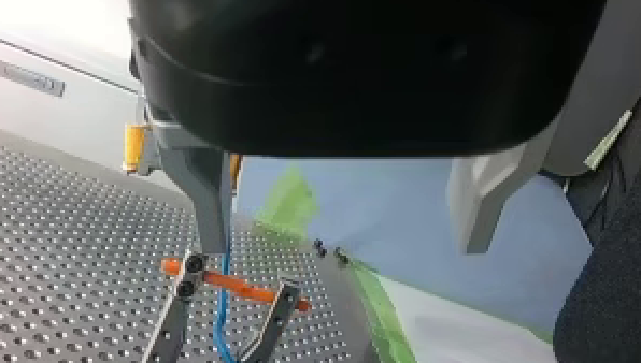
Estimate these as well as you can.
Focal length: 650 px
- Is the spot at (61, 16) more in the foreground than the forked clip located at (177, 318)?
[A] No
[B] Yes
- [A]
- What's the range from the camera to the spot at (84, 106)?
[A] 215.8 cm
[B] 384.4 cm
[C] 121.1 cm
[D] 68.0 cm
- [C]
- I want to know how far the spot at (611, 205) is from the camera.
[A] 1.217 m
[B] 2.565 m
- [A]
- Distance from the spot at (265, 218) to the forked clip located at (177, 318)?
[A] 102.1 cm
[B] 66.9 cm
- [B]
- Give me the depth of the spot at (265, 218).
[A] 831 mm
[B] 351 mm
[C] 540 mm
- [A]
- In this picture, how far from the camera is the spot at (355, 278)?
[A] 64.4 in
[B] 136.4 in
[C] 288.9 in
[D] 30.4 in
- [D]
